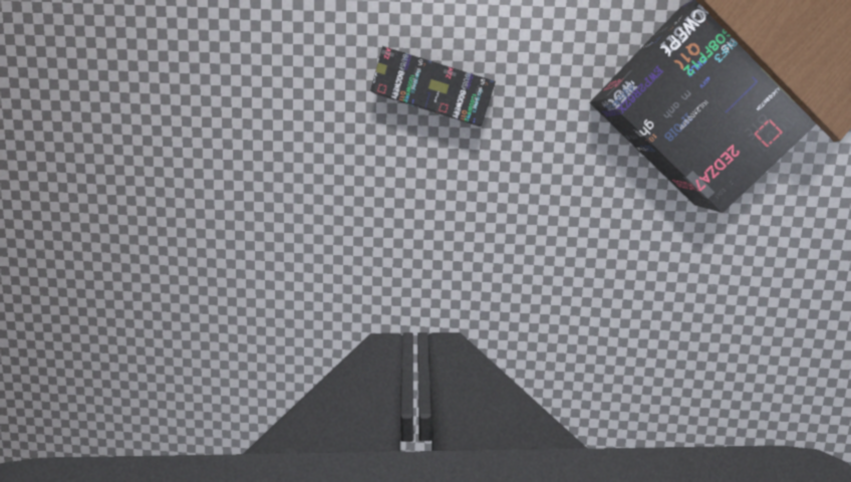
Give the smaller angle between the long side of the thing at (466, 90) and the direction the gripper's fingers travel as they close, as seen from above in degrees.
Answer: 17
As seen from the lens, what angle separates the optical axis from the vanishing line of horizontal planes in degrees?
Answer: 79
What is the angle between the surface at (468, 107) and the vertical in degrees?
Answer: 90
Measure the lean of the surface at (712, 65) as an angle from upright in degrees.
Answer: 90
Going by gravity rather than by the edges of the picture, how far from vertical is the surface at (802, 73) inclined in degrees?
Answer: 74
